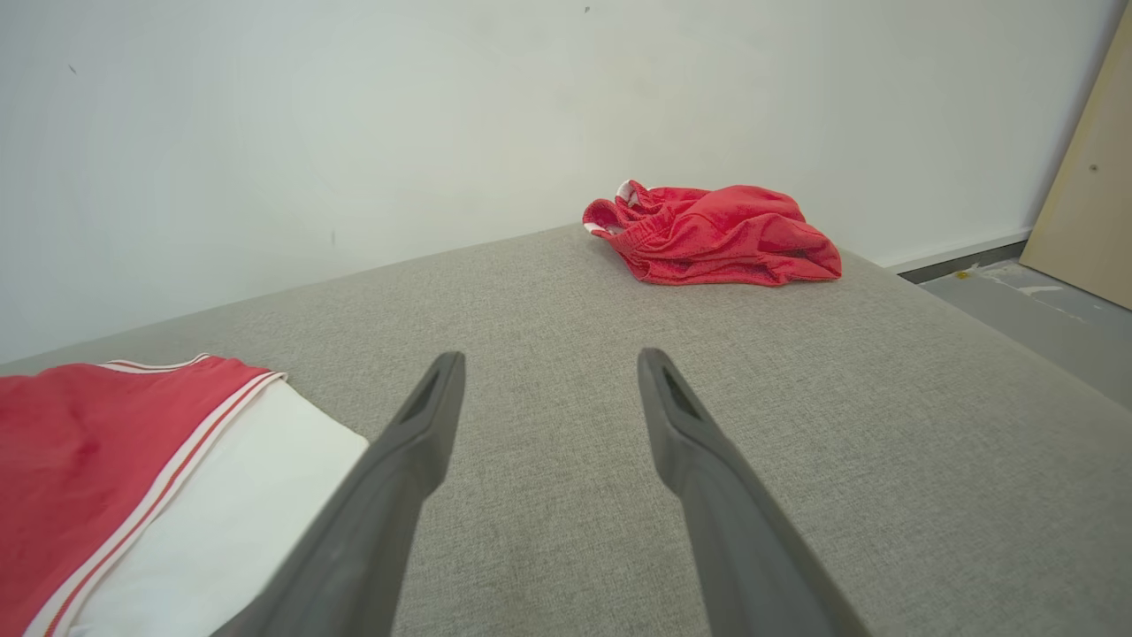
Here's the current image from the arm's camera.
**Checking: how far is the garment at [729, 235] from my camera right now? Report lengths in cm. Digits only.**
30.3

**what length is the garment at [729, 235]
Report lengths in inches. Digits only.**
7.3

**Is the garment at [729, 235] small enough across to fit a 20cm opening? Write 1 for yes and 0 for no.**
1

